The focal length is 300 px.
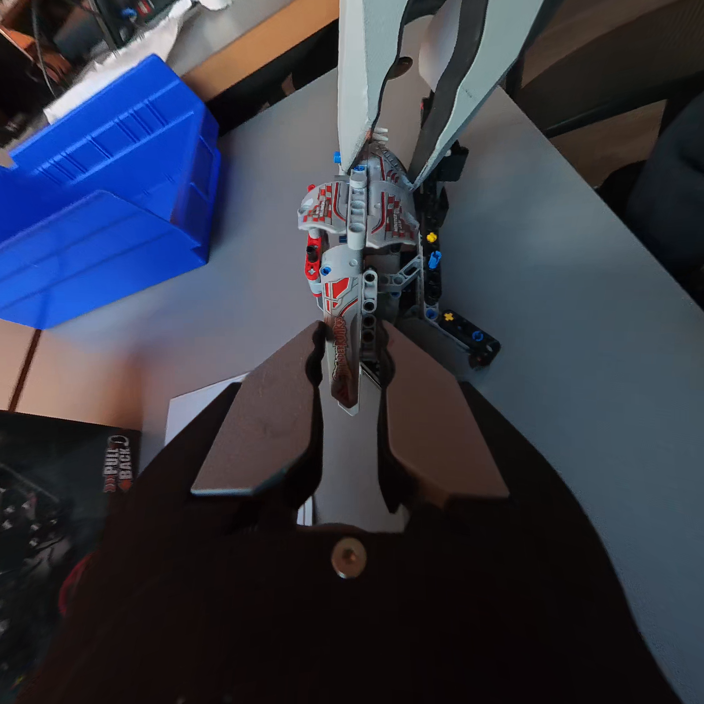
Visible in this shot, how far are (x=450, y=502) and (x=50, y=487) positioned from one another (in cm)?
24.5

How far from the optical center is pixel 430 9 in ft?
1.137

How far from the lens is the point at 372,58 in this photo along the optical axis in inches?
4.37

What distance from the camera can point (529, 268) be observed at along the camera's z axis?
0.185 meters

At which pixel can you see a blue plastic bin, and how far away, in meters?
[102, 197], 0.219 meters

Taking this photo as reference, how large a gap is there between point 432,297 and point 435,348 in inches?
1.89

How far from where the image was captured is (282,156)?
13.19 inches

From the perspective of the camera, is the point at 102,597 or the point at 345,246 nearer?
the point at 102,597

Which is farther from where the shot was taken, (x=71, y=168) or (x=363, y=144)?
(x=71, y=168)

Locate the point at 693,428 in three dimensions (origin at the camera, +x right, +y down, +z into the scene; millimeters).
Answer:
(152, 34, 131)

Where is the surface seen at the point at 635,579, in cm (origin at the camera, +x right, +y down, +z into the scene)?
(11.6, 9.3, 12.1)

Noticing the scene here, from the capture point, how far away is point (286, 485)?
2.67 inches

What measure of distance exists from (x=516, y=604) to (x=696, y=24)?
45.0 centimetres

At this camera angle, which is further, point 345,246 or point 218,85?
point 218,85

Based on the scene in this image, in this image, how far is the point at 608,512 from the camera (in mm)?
131

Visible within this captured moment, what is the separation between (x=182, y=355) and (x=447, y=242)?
0.807 ft

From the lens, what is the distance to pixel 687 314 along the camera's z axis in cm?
14.8

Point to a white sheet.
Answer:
[199, 405]

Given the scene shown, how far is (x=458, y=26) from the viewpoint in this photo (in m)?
0.131
